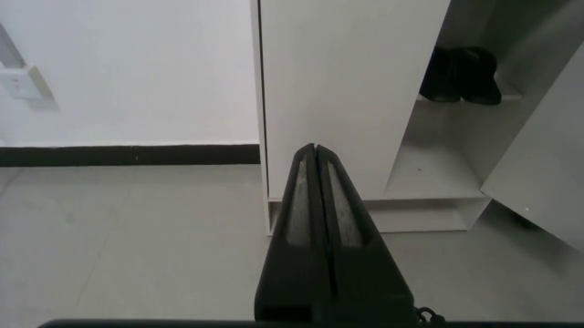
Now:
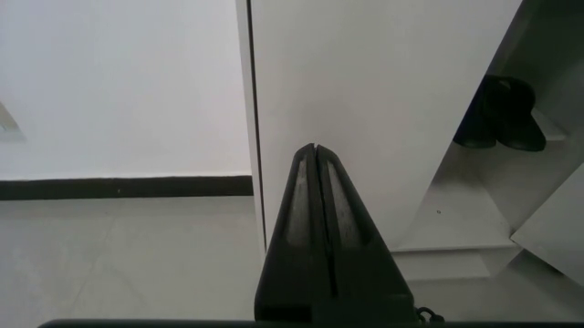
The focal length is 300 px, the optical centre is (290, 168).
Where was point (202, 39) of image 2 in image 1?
[215, 17]
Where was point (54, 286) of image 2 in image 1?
[84, 235]
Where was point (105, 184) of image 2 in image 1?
[125, 151]
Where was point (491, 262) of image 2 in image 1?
[466, 215]
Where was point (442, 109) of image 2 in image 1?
[409, 61]
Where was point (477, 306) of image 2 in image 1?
[453, 252]
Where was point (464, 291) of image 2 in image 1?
[443, 240]
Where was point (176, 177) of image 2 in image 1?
[189, 145]
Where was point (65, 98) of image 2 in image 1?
[95, 70]
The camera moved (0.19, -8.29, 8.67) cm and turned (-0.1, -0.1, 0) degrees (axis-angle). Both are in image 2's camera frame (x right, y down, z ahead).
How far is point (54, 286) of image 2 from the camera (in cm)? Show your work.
Same point in image 1: (84, 235)
Lens distortion: small
With the camera's turn undone = (84, 235) rotated by (0.1, 0.1, 0) degrees = (85, 234)
Disparity in y = 234 - 286 = -52 px
Pixels from centre = 234 - 168 = 66 px
Depth = (focal length * move down - pixels from centre * move ahead) / disparity = (300 * (-8.29) - 66 * 8.67) / (-52) = (-2487 - 572.22) / (-52) = -3059.22 / (-52) = 58.8 cm
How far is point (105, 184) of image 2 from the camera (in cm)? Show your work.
Same point in image 1: (125, 151)
Lens distortion: small
With the camera's turn undone = (125, 151) rotated by (0.1, 0.1, 0) degrees = (126, 150)
Disparity in y = 150 - 184 = -34 px
Pixels from centre = 150 - 168 = -18 px
Depth = (focal length * move down - pixels from centre * move ahead) / disparity = (300 * (-8.29) - (-18) * 8.67) / (-34) = (-2487 - (-156.06)) / (-34) = -2330.94 / (-34) = 68.6 cm
